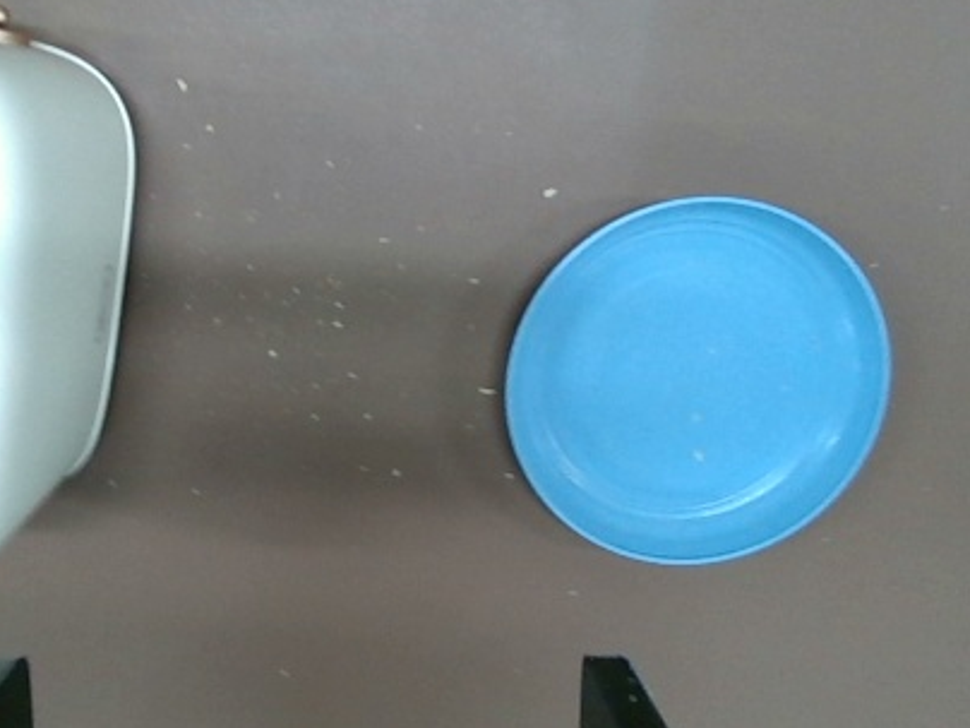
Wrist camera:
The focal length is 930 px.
- nearer the camera, the white toaster or the blue plate: the white toaster
- breadth of the blue plate: 198 millimetres
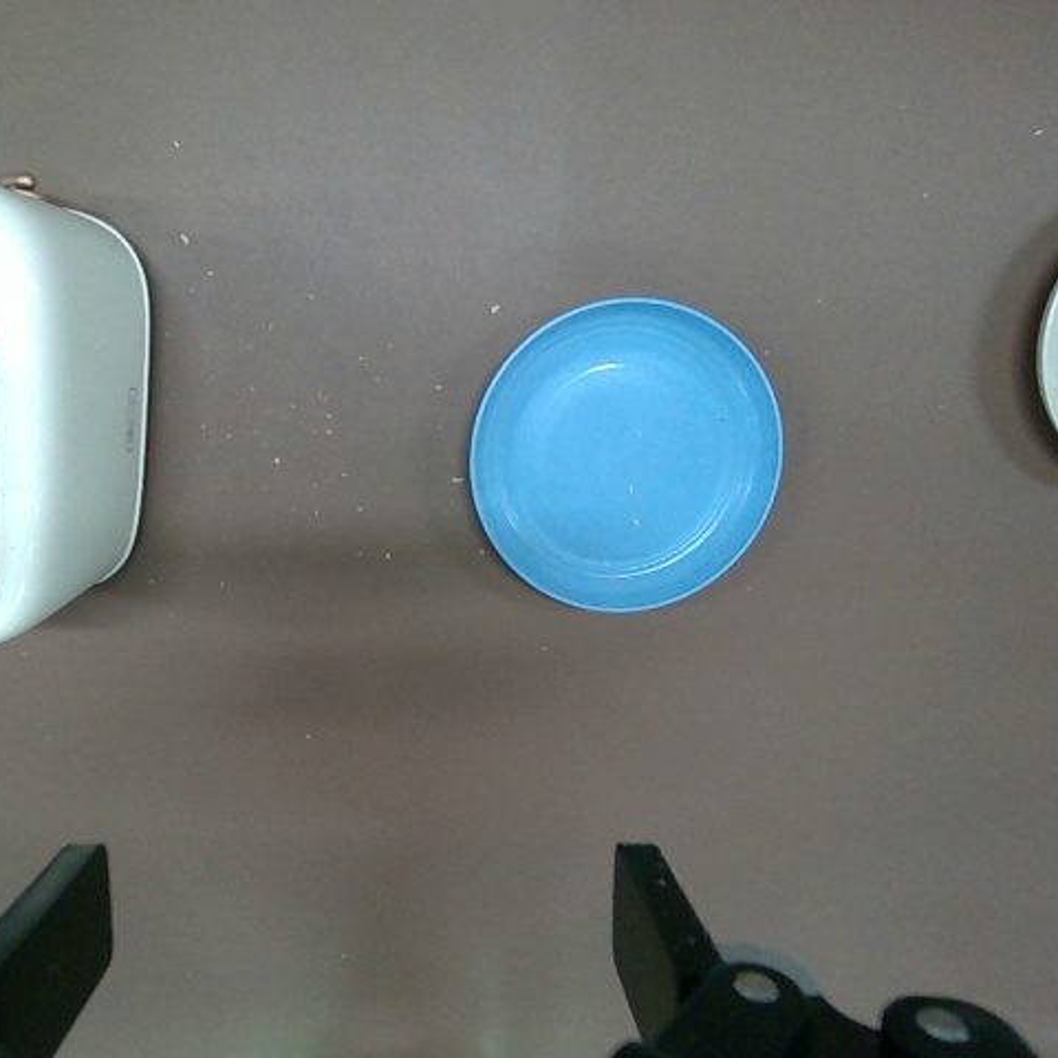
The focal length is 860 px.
- nearer the camera, the white toaster or the blue plate: the white toaster
